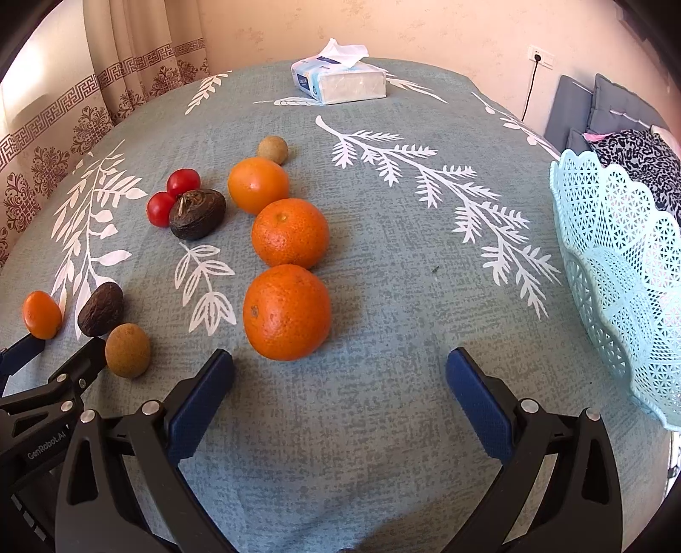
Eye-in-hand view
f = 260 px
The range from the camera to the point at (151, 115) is 33 centimetres.
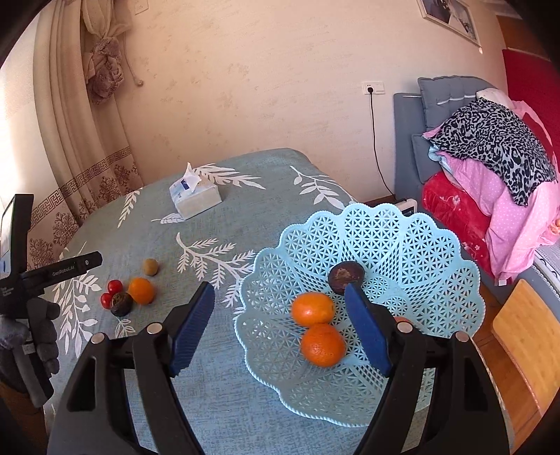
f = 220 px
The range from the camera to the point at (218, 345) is 19 centimetres.
